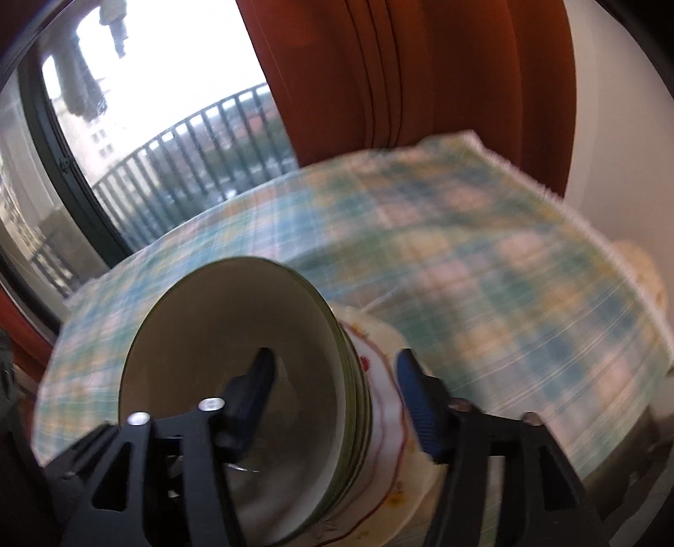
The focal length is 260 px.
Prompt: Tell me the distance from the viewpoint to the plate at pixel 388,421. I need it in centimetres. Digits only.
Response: 13.3

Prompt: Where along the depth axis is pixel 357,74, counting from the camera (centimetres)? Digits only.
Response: 32.8

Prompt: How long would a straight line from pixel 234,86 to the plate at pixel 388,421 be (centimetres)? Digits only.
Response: 196.4

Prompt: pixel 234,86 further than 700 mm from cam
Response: yes

